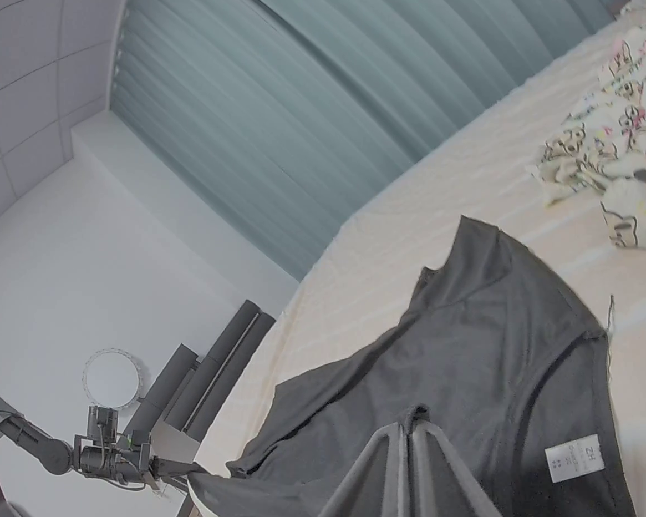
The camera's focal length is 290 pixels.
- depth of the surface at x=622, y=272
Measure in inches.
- approximately 5.5 in
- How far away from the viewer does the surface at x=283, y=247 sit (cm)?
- approximately 259.0 cm
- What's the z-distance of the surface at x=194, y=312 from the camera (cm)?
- approximately 234.8 cm
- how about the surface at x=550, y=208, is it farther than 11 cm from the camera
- yes
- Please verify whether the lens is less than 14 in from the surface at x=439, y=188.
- no
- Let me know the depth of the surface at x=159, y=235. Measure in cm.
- approximately 238.5 cm
